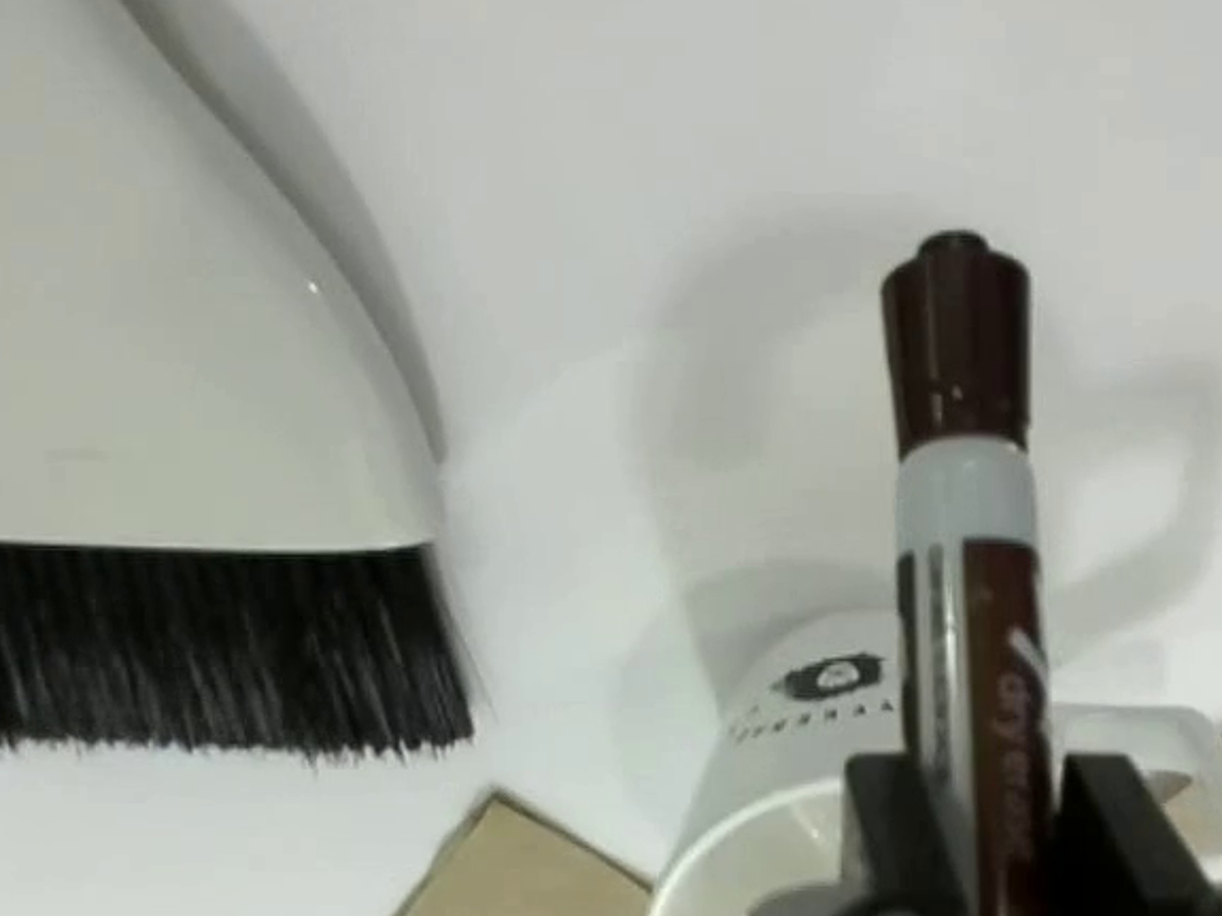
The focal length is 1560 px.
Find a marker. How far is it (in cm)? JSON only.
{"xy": [959, 287], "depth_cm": 17.8}
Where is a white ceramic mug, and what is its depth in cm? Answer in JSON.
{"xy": [819, 691], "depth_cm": 32.5}
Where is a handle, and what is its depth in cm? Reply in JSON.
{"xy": [1167, 740], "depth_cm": 33.5}
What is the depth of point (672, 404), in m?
0.348
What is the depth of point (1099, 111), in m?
0.306
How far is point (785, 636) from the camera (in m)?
0.375
